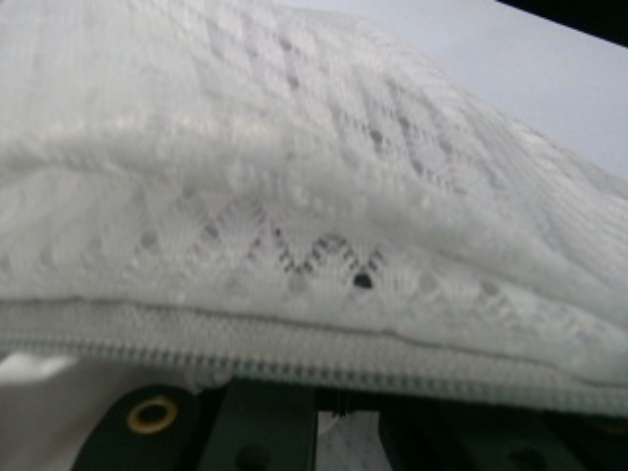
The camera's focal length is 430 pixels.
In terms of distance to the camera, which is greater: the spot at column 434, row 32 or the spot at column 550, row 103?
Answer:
The spot at column 434, row 32, I'd say.
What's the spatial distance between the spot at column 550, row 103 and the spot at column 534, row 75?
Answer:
Approximately 0.029 metres.
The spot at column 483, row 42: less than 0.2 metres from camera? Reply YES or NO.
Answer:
NO.
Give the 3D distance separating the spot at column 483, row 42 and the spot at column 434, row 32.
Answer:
I'd say 0.033 metres.
